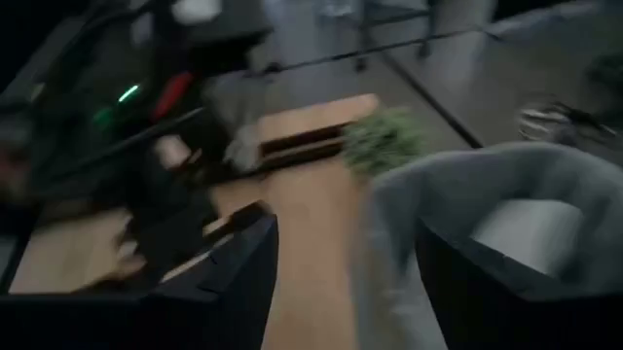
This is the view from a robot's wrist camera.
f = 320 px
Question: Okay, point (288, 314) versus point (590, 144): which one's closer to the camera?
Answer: Point (288, 314) is in front.

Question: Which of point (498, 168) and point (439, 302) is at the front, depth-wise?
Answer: Point (439, 302), I think.

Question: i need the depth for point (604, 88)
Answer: Maybe 1.91 m.

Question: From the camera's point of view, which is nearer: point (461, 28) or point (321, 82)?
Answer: Point (321, 82) is in front.

